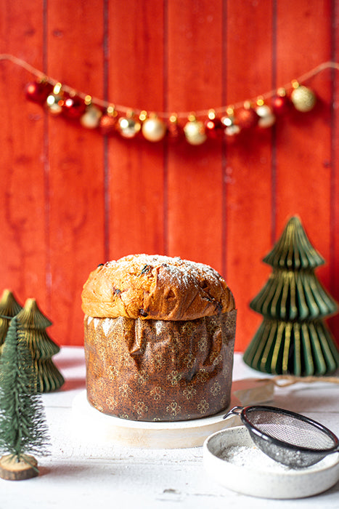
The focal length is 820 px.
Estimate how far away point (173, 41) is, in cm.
132.0
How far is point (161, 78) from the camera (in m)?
1.328
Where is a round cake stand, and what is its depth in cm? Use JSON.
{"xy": [144, 430], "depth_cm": 91.2}
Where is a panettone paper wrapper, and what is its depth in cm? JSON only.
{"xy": [160, 366], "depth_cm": 91.9}
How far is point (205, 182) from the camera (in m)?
1.339
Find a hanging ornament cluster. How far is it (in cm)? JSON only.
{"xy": [171, 122], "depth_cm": 132.5}
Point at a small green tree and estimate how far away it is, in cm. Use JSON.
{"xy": [40, 347], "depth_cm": 110.2}
